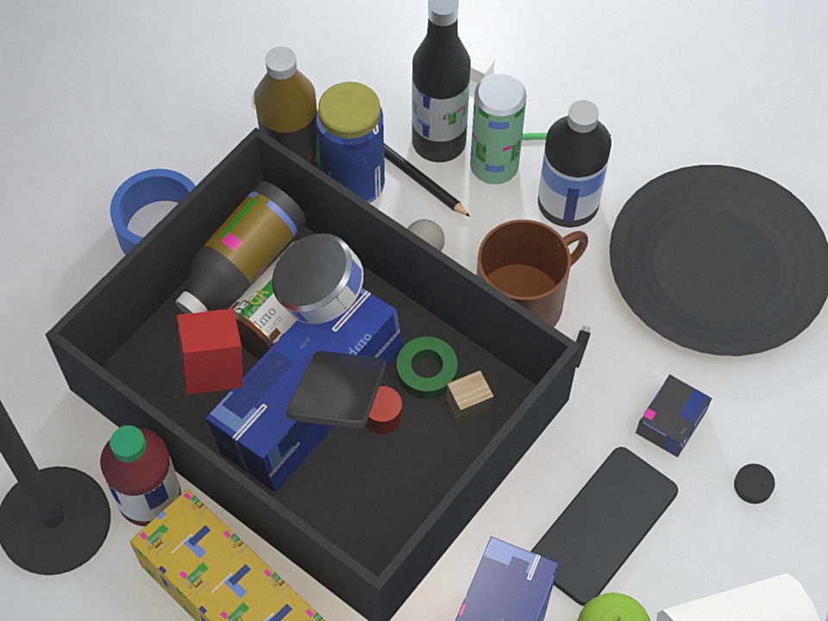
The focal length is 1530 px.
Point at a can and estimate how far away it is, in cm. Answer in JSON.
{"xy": [317, 279], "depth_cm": 144.7}
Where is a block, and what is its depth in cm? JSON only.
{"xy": [469, 397], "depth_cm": 148.6}
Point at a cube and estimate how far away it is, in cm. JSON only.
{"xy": [481, 66], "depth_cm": 169.6}
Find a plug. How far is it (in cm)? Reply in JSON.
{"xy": [584, 341], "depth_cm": 155.1}
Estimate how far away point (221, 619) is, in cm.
134.6
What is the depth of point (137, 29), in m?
1.748
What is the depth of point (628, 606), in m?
1.364
